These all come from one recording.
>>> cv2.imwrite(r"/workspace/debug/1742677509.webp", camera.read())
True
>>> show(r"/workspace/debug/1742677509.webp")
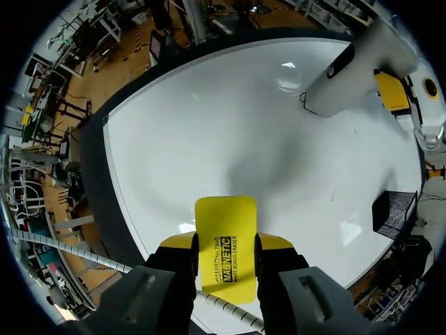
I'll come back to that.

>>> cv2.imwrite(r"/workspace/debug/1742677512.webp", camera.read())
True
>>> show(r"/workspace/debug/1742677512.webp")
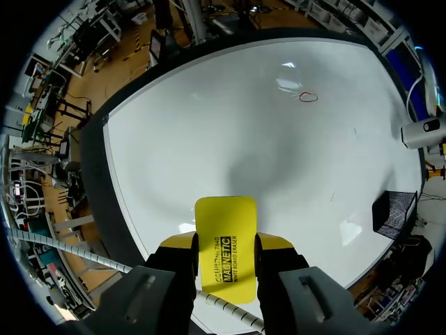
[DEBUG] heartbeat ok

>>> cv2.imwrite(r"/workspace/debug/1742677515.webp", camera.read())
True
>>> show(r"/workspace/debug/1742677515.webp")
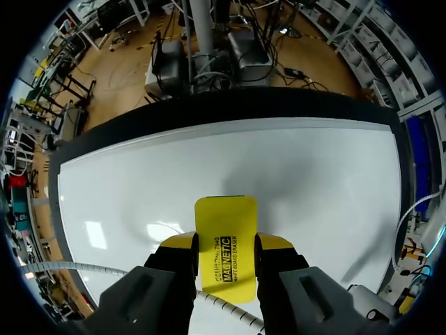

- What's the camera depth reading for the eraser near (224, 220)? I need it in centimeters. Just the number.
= 10.1
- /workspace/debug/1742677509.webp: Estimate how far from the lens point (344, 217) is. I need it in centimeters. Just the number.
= 18.3
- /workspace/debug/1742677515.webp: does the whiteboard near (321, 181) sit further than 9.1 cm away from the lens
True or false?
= True.
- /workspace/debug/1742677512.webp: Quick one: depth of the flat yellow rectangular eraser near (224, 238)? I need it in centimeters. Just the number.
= 9.9
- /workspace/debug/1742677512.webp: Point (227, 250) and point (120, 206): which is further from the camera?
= point (120, 206)
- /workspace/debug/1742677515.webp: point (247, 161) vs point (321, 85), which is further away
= point (321, 85)
